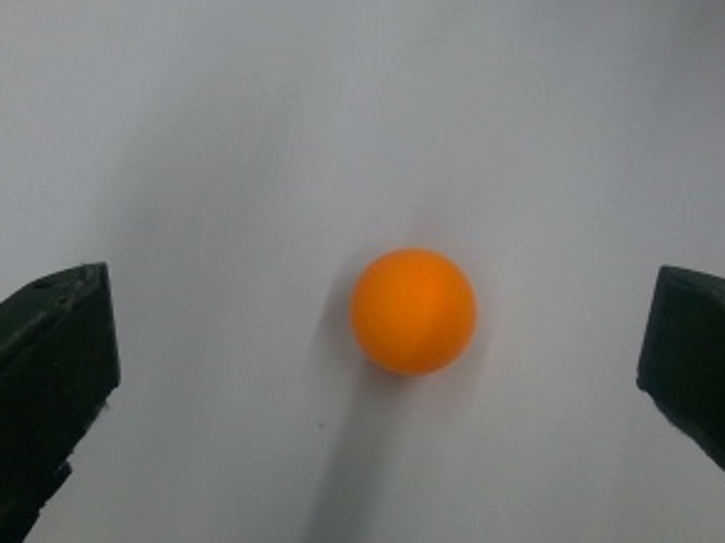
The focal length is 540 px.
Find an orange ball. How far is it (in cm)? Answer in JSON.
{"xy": [413, 294], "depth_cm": 15.3}
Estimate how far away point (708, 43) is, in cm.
20.6
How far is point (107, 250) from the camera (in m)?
0.208
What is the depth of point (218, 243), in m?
0.204
